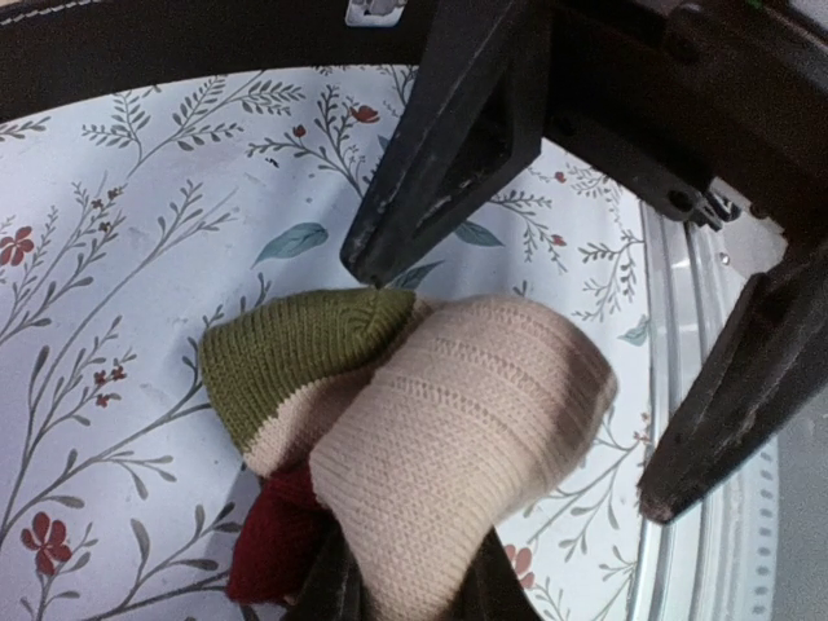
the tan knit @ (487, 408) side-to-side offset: Right 1.3 centimeters.
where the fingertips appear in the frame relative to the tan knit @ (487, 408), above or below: Below.
